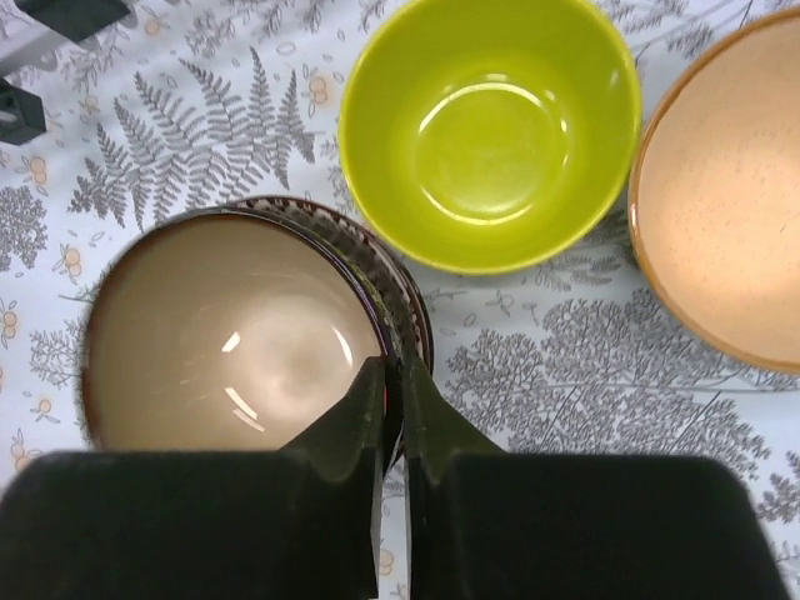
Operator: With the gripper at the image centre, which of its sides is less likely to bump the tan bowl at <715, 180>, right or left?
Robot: left
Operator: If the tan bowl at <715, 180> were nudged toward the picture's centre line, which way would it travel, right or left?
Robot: left
